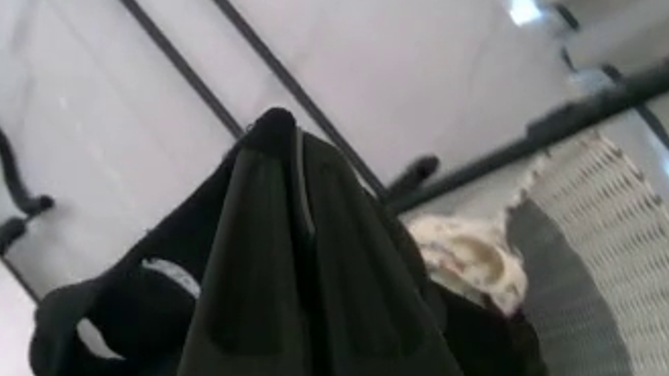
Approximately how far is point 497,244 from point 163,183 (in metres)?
0.59

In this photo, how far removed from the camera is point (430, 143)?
50.96 inches

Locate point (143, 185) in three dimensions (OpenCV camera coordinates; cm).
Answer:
(-30.9, -0.3, 102.3)

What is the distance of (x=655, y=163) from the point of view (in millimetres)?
1536

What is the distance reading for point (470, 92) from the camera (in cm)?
137.2

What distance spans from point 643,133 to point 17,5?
1313 millimetres

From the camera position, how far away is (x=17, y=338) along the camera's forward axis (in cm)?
66.7

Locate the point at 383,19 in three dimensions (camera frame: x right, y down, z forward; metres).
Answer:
(0.090, -0.335, 1.324)

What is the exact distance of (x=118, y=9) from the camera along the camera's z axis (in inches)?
42.48

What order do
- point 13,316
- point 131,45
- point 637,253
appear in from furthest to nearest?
point 131,45
point 637,253
point 13,316

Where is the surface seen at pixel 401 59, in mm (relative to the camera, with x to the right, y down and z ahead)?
(125, -252, 1318)

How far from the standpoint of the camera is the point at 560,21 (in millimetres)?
1516

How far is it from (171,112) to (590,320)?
27.56 inches

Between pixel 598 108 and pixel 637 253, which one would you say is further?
pixel 637 253

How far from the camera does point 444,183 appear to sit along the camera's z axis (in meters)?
0.92

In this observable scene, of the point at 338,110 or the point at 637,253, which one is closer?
the point at 637,253

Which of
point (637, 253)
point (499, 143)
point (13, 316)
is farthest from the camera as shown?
point (499, 143)

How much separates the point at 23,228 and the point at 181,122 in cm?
39.4

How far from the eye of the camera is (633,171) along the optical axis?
841 mm

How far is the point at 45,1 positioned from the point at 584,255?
2.972ft

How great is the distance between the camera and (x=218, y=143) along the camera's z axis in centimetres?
109.6

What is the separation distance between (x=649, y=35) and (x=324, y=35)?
62.8 centimetres

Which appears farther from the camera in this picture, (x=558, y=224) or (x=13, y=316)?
(x=558, y=224)
